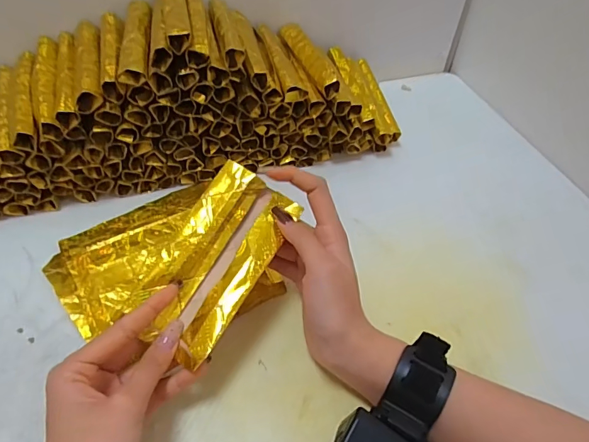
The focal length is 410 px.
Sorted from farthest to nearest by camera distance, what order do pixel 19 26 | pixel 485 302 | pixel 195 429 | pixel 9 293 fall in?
pixel 19 26
pixel 485 302
pixel 9 293
pixel 195 429

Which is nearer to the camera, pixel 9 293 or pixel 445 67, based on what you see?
pixel 9 293

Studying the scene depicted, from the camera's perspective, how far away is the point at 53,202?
403mm

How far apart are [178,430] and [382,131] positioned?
1.180ft

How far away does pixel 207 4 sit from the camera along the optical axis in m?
0.44

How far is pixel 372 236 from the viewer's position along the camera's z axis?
0.43 meters

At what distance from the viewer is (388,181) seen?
48.5 centimetres

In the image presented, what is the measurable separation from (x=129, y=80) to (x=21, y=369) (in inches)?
9.50

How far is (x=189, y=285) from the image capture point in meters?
0.30

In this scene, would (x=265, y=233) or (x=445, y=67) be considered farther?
(x=445, y=67)

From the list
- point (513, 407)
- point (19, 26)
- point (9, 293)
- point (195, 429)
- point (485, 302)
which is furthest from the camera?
point (19, 26)

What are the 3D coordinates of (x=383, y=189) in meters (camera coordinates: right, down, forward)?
(0.103, -0.037, 0.476)

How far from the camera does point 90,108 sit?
0.35 metres

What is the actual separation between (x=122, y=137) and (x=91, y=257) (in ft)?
0.37

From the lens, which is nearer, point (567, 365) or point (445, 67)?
point (567, 365)

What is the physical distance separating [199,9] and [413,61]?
1.157 ft

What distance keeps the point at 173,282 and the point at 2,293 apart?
0.565ft

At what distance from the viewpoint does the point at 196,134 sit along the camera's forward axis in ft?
1.32

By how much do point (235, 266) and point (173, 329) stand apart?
0.198ft

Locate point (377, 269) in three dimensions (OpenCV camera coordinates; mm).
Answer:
(80, 47, 399)

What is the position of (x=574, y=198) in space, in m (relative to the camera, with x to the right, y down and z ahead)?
(0.316, -0.025, 0.464)

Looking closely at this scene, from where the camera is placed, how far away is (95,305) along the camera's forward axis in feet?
1.07

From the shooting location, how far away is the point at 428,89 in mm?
596
